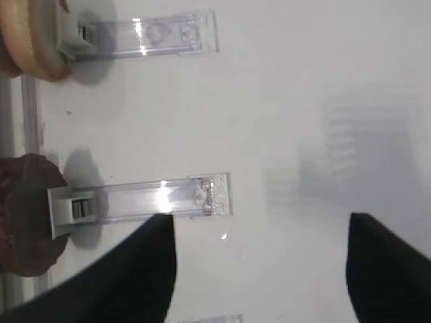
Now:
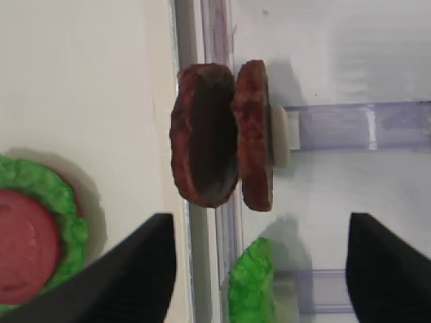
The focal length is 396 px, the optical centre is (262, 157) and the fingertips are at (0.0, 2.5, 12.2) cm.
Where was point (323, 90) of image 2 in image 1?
[117, 173]
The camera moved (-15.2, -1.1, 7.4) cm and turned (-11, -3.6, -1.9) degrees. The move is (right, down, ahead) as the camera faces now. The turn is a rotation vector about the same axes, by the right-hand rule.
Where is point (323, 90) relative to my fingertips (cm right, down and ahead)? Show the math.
Same point in image 1: (117, 173)
Lens distortion: small
With the camera's turn undone = (117, 173) rotated by (11, 3.6, 1.9) degrees = (144, 93)
Shift in x = 144 - 323 = -179 px
Pixels from centre = 144 - 262 = -118 px
Depth = (focal length * move right - pixels from centre * move ahead) / shift = (396 * (-15.2) - (-118) * 7.4) / (-179) = (-6019.2 - (-873.2)) / (-179) = -5146 / (-179) = 28.7 cm
Right of the camera = (x - centre x) * depth / focal length = (323 - 262) * 28.7 / 396 = 4.4 cm
Down from the camera = (y - centre y) * depth / focal length = (90 - 157) * 28.7 / 396 = -4.9 cm
From the fingertips = (right, down, depth) - fingertips = (4.4, -4.9, 28.7) - (0.0, 2.5, 12.2) = (4.4, -7.4, 16.5) cm
Between the fingers? no
